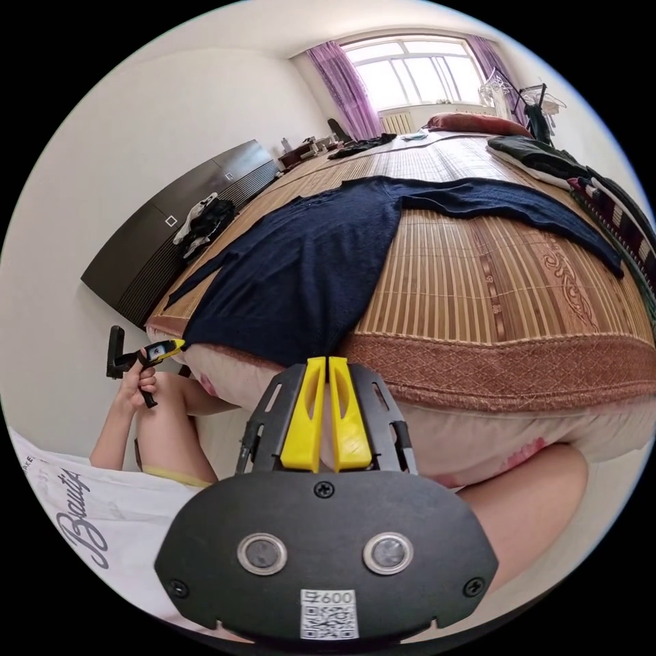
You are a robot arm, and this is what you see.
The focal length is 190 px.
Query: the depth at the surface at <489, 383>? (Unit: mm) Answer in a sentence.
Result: I'd estimate 151 mm.
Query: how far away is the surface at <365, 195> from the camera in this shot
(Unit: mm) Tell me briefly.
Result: About 484 mm from the camera.
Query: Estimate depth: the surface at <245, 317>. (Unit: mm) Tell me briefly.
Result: 382 mm.
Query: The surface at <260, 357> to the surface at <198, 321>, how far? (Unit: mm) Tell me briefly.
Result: Estimated: 297 mm.
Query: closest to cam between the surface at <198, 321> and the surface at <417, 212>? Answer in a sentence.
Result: The surface at <417, 212> is in front.
